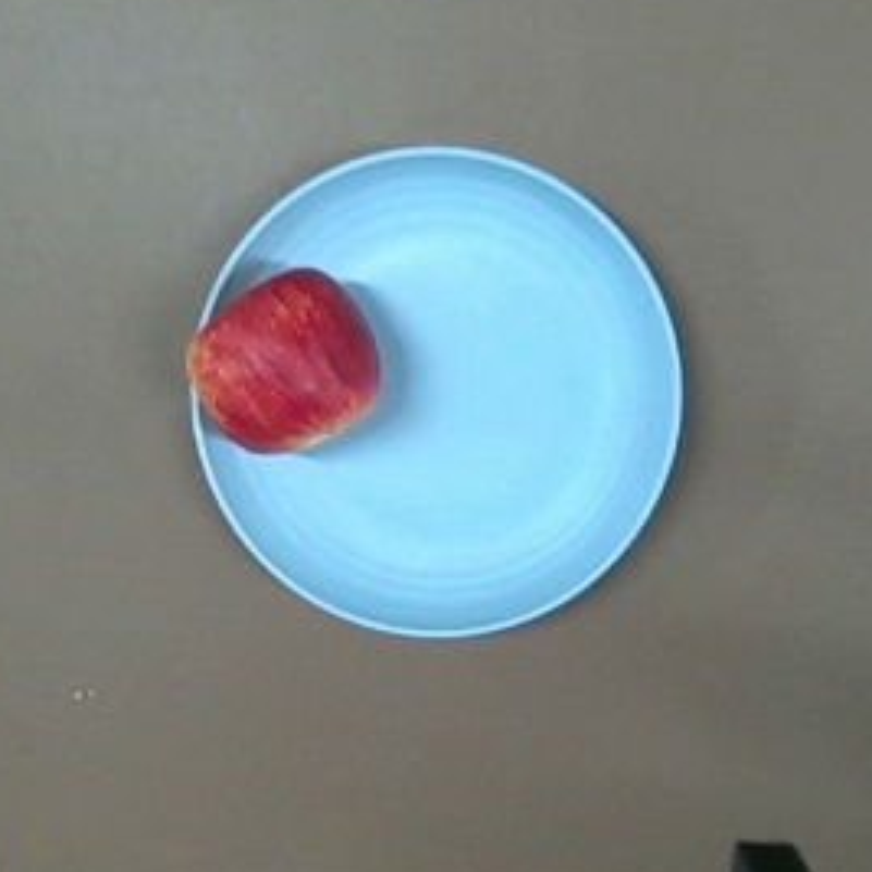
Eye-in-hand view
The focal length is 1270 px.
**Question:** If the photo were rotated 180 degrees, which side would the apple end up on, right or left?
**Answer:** right

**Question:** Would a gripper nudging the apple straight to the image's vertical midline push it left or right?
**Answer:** right

